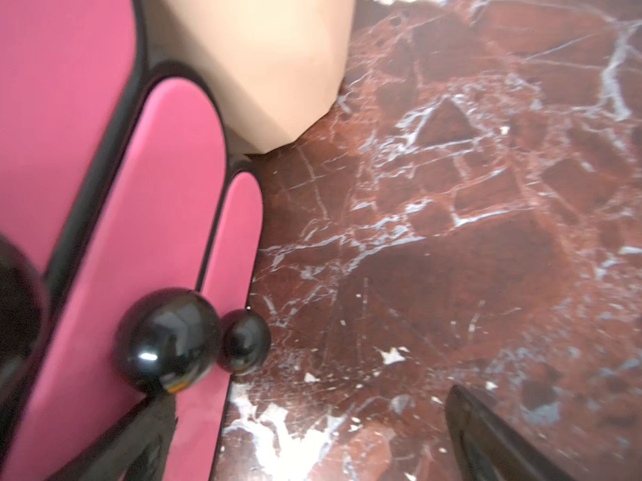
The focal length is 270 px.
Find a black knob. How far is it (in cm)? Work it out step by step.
Pixel: (167, 341)
Endpoints: (133, 306), (203, 375)
Span in the image = √((203 − 133)² + (375 − 306)²) = 98 px
Physical span ≈ 3.1 cm
Distance = focal length × physical span ÷ span in the image = 270 × 3.1 ÷ 98 = 8.5 cm
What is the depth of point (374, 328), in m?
0.16
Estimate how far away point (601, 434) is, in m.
0.13
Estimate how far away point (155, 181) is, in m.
0.09
